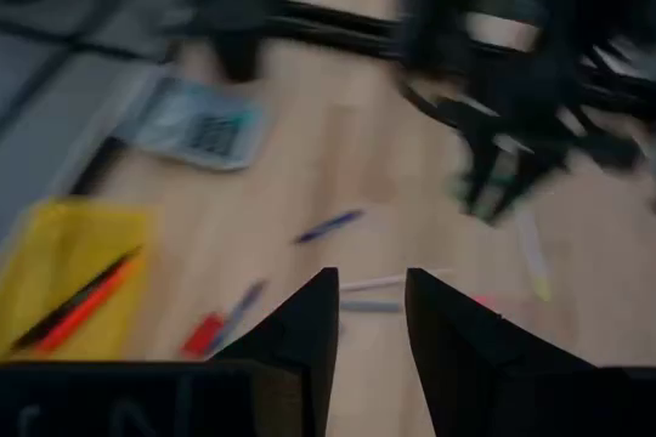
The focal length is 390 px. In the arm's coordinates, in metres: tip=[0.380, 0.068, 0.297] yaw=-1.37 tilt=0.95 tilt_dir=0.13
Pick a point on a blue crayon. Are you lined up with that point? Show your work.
Blue crayon: at (331, 225)
Going straight down, the gripper lands at: (325, 427)
Error right in the image ≈ 0.002 m
Error up in the image ≈ 0.213 m
Image right, in the arm's axes = (cos(yaw), sin(yaw)) = (cos(-1.37), sin(-1.37)) = (0.199, -0.980)
Image up, in the arm's axes = (-sin(yaw), cos(yaw)) = (0.980, 0.199)
Move = error right × image right + error up × image up = 0.002 × (0.199, -0.980) + 0.213 × (0.980, 0.199) = (0.209, 0.040) m
Target = tip + move = (0.380, 0.068) + (0.209, 0.040) = (0.589, 0.108) m
Distance to move = √(0.209² + 0.040²) = 0.213 m
Lined up (within 0.02 m)? 0.213 ≥ 0.02, so no
